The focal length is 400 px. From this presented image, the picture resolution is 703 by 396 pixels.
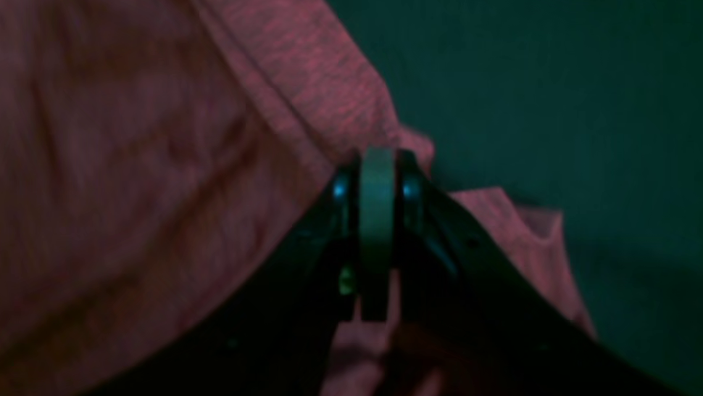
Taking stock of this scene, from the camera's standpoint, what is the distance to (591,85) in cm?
15.3

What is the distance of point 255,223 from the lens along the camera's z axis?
153 millimetres

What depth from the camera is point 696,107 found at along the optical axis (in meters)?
0.157

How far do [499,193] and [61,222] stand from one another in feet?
0.531

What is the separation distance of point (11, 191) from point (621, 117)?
0.230 meters

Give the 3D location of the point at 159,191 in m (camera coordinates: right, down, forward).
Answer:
(-0.068, -0.002, 0.149)

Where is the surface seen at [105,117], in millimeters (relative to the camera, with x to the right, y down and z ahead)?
(-85, -28, 146)

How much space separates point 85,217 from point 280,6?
101 mm

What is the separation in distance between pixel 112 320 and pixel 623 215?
0.685ft

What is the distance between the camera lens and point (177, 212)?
0.150 meters

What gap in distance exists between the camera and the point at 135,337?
15.6 centimetres

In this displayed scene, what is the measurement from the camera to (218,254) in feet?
0.504

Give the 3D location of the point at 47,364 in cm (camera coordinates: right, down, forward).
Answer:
(-11.3, 6.2, 15.5)

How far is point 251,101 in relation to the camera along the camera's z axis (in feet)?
0.482

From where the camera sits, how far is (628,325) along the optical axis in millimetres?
168

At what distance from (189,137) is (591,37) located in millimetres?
158

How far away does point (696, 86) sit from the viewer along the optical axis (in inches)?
6.13

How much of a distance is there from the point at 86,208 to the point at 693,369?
0.886ft
